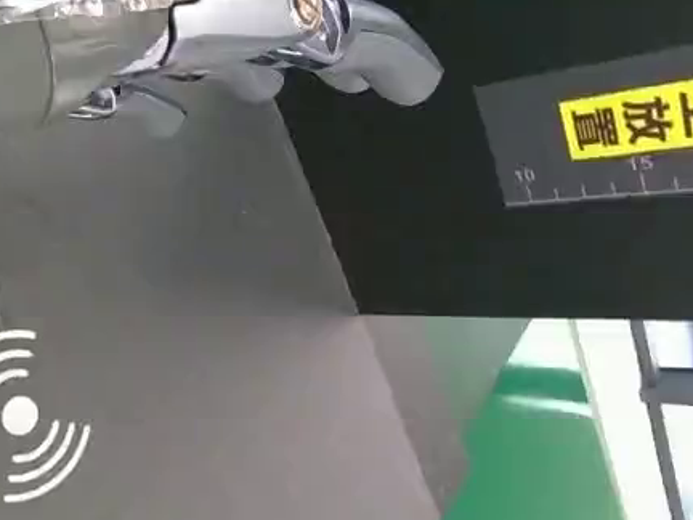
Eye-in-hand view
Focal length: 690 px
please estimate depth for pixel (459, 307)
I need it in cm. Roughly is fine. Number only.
28
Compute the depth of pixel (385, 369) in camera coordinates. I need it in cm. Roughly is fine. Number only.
34
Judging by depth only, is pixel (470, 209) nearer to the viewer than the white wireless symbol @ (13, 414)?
no
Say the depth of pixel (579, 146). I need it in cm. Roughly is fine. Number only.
22
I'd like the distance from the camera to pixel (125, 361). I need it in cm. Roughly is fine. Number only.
22
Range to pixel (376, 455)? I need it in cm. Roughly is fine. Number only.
33
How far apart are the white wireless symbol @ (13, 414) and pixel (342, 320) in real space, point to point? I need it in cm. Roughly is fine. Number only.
16
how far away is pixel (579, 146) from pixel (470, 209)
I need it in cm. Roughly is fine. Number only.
5
